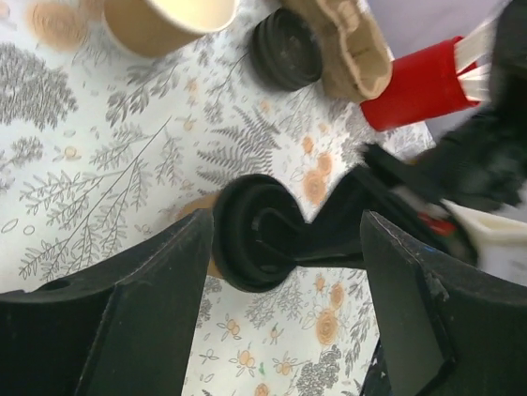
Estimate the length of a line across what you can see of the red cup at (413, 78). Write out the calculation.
Actual size ≈ 9.8 cm
Edges: (407, 55), (425, 120)
Size in the image = √((425 − 407)² + (120 − 55)²) = 67 px
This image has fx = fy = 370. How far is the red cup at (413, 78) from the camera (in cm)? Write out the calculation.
Depth = focal length × actual size ÷ size in the image = 370 × 9.8 ÷ 67 = 54.1 cm
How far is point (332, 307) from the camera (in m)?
0.46
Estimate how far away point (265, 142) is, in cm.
42.4
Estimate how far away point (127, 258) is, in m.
0.09
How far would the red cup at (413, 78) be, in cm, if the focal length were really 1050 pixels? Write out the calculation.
Depth = focal length × actual size ÷ size in the image = 1050 × 9.8 ÷ 67 = 153.6 cm
